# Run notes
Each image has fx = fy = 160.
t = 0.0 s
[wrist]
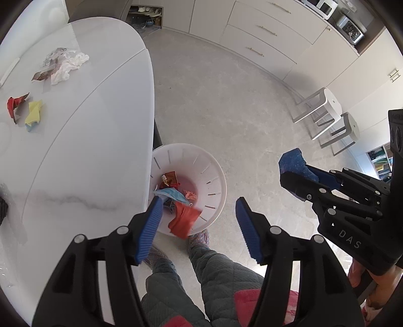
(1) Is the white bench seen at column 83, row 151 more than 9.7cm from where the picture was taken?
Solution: Yes.
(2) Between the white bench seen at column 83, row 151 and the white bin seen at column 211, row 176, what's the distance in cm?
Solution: 37.0cm.
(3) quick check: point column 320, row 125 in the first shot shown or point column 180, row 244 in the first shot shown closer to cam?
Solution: Point column 180, row 244 in the first shot shown.
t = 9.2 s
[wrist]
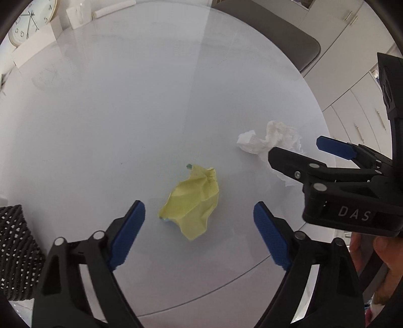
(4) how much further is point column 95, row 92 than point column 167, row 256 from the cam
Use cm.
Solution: 3.5cm.
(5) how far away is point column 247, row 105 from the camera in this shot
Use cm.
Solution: 18.7cm.
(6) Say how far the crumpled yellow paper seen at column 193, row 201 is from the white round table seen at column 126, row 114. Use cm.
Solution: 12.0cm.
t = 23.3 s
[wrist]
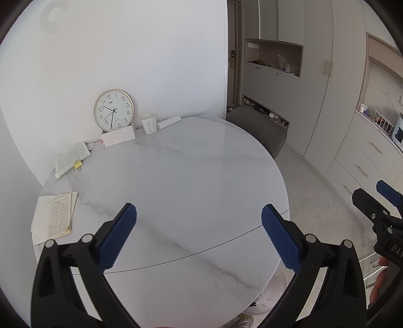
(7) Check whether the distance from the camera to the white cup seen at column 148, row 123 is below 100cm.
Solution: Yes.
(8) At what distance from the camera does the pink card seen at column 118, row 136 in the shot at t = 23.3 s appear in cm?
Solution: 75.5cm.
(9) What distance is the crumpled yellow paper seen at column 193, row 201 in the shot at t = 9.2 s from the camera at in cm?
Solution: 11.8cm.
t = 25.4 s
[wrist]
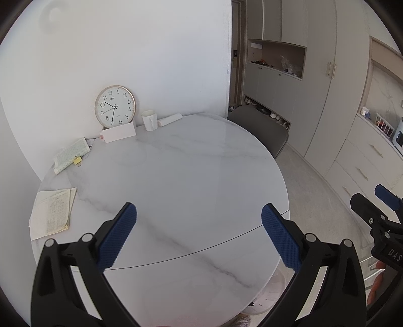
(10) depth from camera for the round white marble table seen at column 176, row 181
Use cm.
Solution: 55.7cm.
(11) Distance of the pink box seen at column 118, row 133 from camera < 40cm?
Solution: No.
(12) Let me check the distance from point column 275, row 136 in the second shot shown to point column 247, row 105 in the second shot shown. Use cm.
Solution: 6.6cm.
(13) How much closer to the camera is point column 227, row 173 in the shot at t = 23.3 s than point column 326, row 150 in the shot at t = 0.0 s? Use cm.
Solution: 65.2cm.
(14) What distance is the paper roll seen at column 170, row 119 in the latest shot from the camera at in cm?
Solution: 87.0cm.
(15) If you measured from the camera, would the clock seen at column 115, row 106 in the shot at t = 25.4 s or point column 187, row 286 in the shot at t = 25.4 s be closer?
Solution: Point column 187, row 286 in the shot at t = 25.4 s.
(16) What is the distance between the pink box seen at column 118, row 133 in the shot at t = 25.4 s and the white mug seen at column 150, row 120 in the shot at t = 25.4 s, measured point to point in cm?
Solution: 18.8cm.
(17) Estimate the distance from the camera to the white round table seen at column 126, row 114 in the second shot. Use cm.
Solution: 15.3cm.
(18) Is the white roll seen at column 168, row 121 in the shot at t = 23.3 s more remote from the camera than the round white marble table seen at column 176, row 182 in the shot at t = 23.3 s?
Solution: Yes.
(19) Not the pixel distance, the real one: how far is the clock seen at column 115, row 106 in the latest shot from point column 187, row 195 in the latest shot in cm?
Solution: 62.4cm.
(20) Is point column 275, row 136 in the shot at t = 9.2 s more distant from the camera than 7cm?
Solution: Yes.
